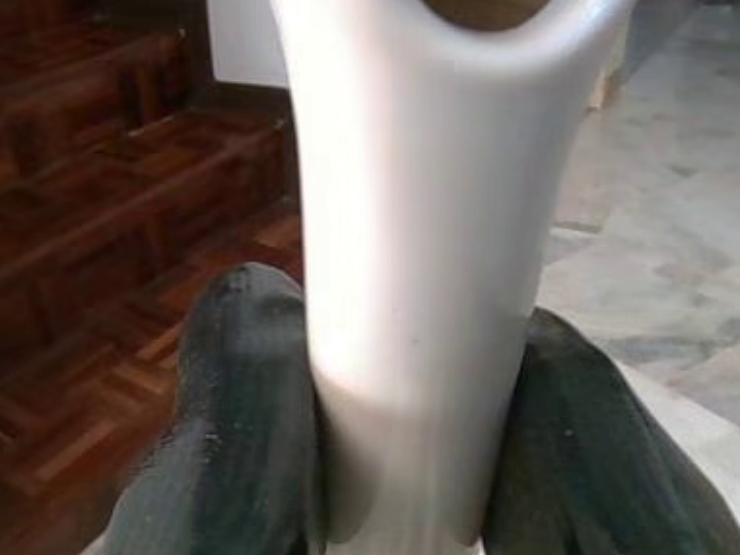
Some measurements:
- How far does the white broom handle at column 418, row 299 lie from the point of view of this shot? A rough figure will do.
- 64 mm.
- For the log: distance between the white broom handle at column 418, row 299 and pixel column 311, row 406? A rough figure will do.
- 16 mm.
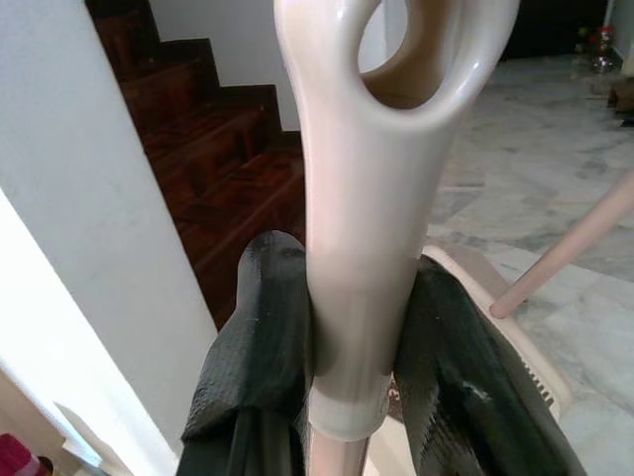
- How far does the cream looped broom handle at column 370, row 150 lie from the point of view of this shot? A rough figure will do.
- 57 mm.
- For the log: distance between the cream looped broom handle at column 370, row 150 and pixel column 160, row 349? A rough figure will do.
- 537 mm.
